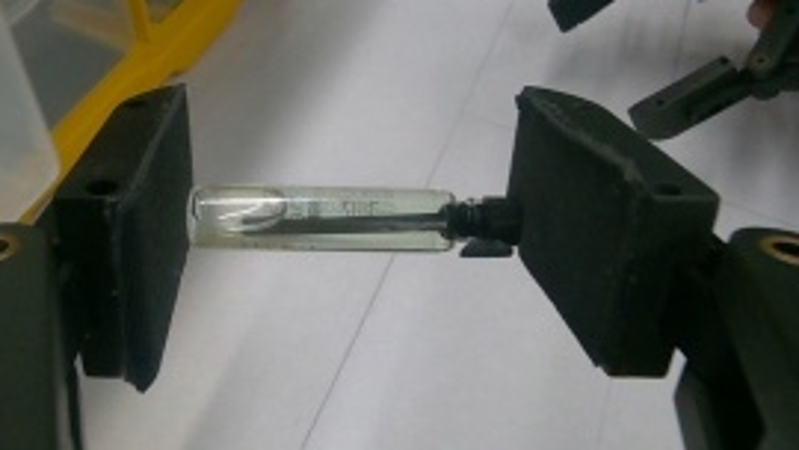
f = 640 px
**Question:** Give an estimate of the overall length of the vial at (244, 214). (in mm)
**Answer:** 38 millimetres.

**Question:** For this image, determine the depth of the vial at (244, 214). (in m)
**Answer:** 0.095 metres.

